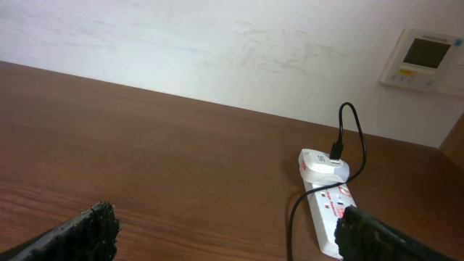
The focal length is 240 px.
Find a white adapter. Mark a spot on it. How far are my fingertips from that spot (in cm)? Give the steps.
Where the fingertips would meet: pixel (229, 216), depth ≈ 9.5 cm
White adapter: pixel (322, 170), depth ≈ 34.8 cm
Forward = object depth − fingertip depth = 34.8 − 9.5 = 25.3 cm
Right of the fingertips ≈ 13.8 cm
Down from the fingertips ≈ 2.6 cm
Straight-line distance = √(forward² + right² + down²) = √(25.3² + 13.8² + 2.6²) = 28.9 cm
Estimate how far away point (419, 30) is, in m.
0.501
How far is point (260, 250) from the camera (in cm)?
27.5
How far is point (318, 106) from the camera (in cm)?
60.9
